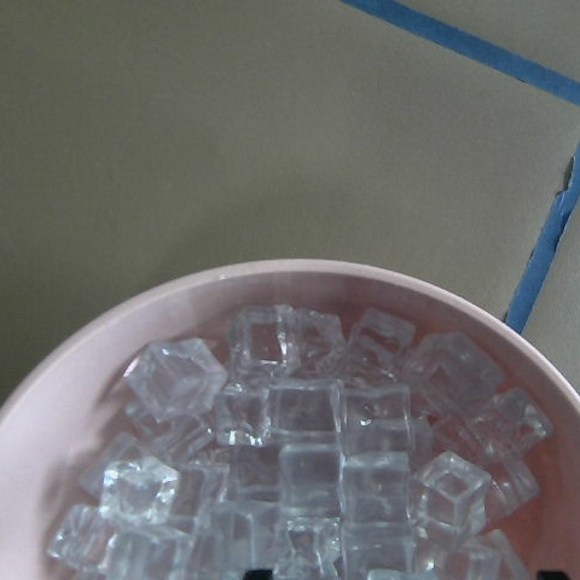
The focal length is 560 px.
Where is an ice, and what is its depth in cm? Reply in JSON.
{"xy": [175, 377], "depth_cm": 19.3}
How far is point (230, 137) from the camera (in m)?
0.256
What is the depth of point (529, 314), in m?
0.261
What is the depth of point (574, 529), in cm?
18.9
